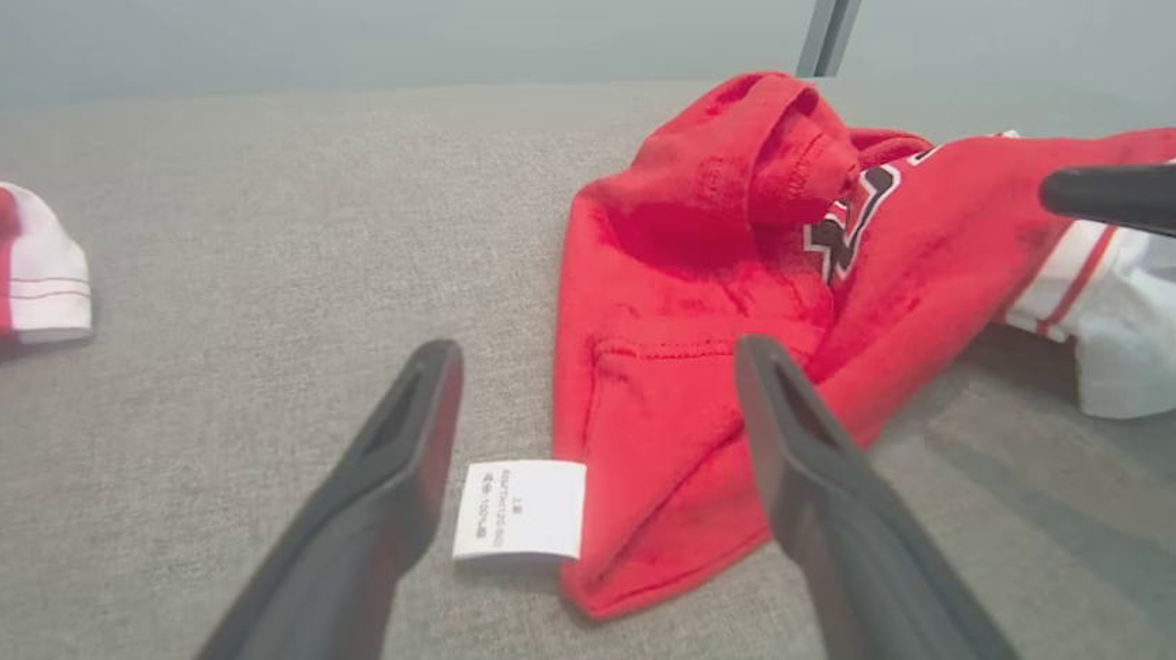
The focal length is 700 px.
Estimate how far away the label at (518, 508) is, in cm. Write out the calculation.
Real size ≈ 2.3 cm
Opposite edges: (517, 557), (520, 461)
Size in pixels = √((520 − 517)² + (557 − 461)²) = 96 px
Distance = focal length × real size ÷ size in pixels = 700 × 2.3 ÷ 96 = 16.8 cm
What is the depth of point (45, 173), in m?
0.289
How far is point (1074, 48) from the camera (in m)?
0.967
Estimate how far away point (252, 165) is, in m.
0.307
